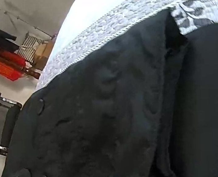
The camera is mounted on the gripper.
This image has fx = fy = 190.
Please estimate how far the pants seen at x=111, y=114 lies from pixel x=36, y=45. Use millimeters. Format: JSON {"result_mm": 2386}
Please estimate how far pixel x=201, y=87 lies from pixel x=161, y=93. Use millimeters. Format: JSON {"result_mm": 24}
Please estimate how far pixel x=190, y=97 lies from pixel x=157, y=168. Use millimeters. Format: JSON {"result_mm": 43}
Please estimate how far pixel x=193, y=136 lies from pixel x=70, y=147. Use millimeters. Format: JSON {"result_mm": 108}
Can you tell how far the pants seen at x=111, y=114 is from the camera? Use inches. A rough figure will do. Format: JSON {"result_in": 5}
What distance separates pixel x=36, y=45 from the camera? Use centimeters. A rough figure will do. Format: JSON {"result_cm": 224}
